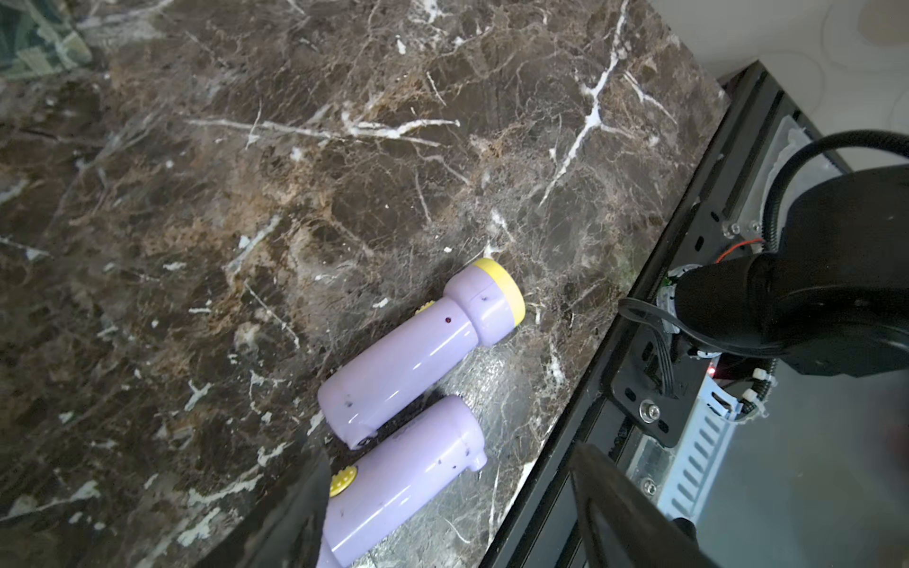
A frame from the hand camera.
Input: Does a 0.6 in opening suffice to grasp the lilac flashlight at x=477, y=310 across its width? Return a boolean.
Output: False
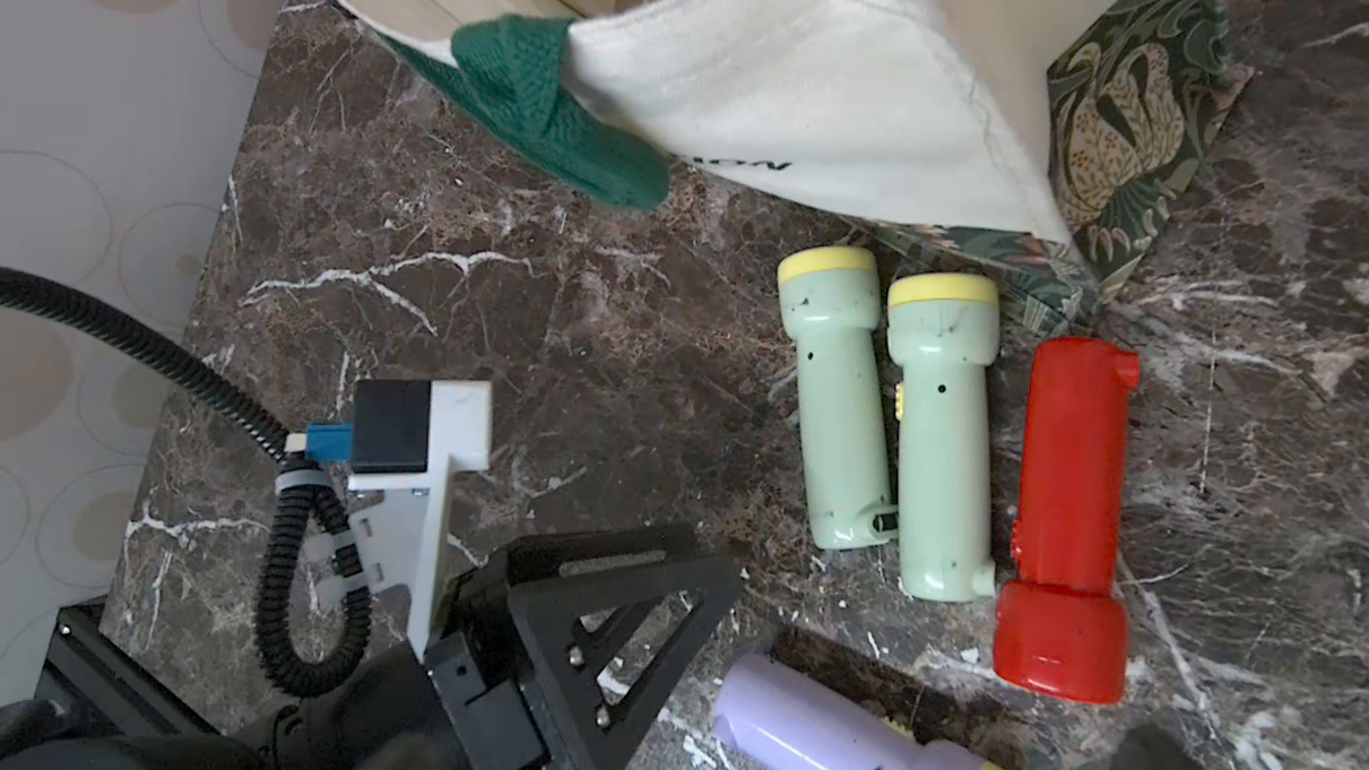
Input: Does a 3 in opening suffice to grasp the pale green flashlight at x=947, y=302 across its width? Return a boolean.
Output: True
